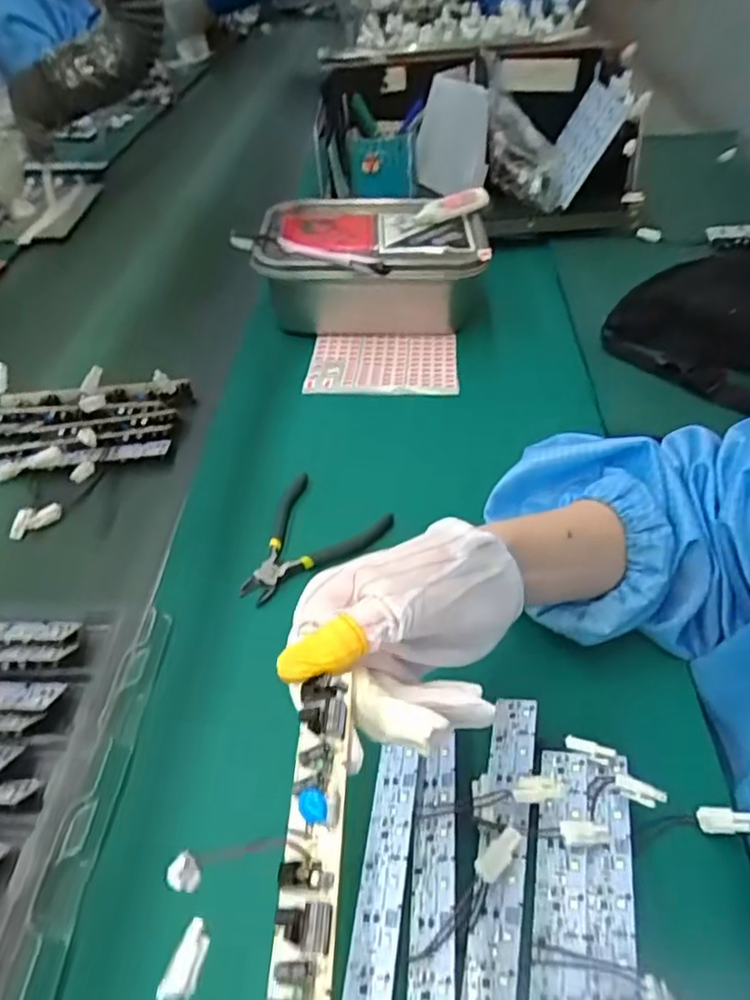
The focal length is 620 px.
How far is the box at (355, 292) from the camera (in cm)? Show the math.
Edges: (250, 257), (491, 257)
True size: about 26.2 cm
Size in the image = 491 - 250 = 241 px
Depth = focal length * true size / size in the image = 620 * 26.2 / 241 = 67.4 cm
